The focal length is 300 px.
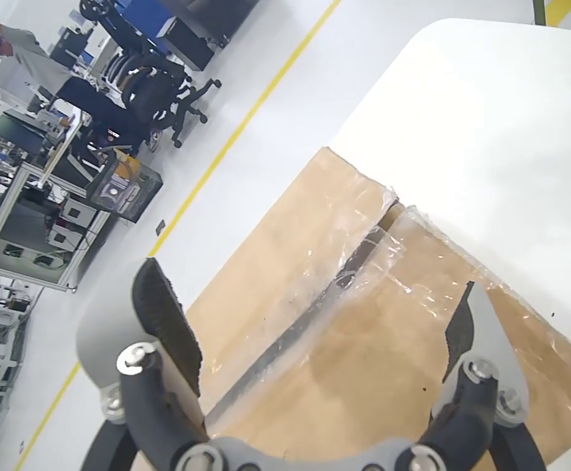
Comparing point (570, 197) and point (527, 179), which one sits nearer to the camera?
point (570, 197)

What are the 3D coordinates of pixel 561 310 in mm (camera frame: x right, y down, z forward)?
(242, 63, 225)

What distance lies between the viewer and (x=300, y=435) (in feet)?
0.527

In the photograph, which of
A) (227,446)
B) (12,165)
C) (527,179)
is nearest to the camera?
(227,446)

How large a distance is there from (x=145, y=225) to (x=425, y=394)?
2820 millimetres

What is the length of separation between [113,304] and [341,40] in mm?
2133

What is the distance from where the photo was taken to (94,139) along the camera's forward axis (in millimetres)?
3225

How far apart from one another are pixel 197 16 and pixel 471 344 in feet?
11.777

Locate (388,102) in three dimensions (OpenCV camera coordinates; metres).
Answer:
(0.159, -0.207, 0.467)

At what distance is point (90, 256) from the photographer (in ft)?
11.118

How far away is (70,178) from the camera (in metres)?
2.835

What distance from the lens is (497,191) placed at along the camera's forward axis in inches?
12.02

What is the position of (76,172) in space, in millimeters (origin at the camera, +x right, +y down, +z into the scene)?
(-1857, -556, 2817)

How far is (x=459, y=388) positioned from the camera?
2.80 inches

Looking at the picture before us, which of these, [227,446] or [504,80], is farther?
[504,80]

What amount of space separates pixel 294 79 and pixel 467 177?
189.6cm

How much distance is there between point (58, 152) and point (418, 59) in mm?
3033

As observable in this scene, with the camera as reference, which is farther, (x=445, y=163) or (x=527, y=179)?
(x=445, y=163)

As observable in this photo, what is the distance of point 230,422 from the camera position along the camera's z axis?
7.85 inches

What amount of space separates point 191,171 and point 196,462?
256.9cm

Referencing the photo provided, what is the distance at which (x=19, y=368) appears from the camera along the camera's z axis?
3877 mm

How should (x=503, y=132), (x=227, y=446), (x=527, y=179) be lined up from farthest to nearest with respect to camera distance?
(x=503, y=132)
(x=527, y=179)
(x=227, y=446)

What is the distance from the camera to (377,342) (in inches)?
5.91
